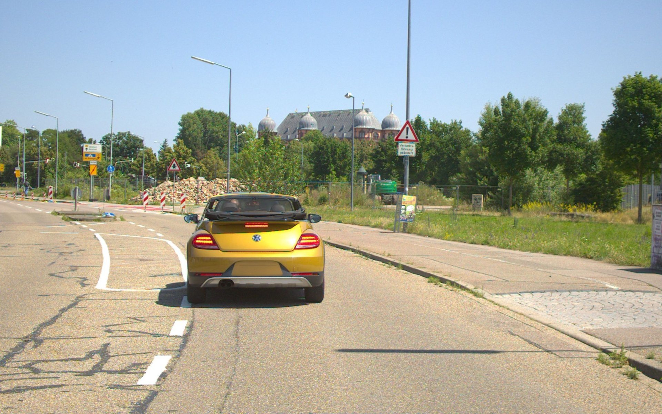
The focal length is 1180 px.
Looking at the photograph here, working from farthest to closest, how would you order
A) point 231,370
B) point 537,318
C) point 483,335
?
point 537,318 > point 483,335 > point 231,370

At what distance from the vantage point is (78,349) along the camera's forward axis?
11346 mm

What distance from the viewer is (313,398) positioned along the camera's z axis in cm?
879

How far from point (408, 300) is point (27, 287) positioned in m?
5.99

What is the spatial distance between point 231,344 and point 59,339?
183 cm

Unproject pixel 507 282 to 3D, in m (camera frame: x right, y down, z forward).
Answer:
(2.72, 1.21, 18.04)

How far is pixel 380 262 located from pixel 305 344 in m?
12.9

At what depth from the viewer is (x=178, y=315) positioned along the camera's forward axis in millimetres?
14337

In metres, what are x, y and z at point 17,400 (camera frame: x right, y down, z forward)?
(-2.31, 1.45, 8.74)

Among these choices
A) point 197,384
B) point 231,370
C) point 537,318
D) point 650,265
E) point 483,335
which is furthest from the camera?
point 650,265

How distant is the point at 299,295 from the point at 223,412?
255 inches

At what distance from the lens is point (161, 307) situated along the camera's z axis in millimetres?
15239

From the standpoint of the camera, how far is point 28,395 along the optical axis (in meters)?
8.78

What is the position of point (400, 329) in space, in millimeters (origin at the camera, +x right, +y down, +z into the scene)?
(803, 1396, 13152)

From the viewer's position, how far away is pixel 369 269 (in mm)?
22266

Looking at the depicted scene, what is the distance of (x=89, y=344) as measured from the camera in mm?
11732

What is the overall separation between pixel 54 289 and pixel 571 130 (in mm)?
62698

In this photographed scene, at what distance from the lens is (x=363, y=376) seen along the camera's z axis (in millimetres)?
9617

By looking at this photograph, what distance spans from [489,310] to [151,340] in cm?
503

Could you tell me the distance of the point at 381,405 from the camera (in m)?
8.39

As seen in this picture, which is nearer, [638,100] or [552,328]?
[552,328]

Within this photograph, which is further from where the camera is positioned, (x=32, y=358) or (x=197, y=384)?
(x=32, y=358)

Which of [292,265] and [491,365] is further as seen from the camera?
[292,265]
